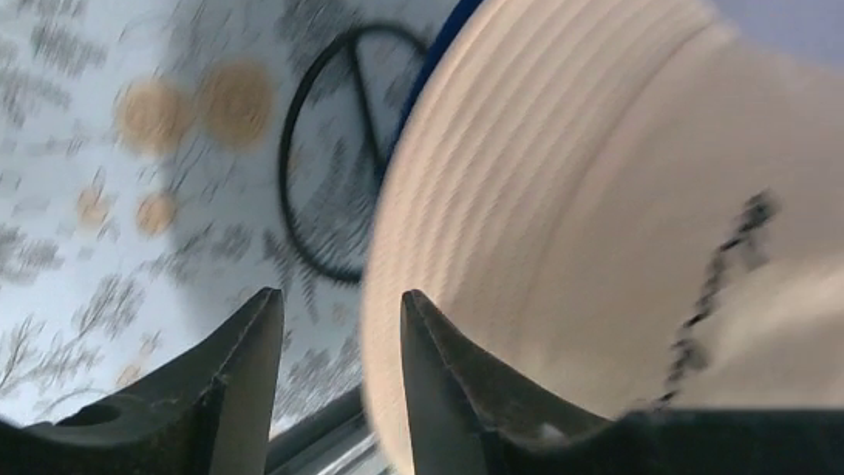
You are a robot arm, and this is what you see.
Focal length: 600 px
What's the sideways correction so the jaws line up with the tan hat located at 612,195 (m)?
0.087 m right, more or less.

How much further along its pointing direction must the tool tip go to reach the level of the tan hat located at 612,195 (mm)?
The tan hat located at 612,195: 48 mm.

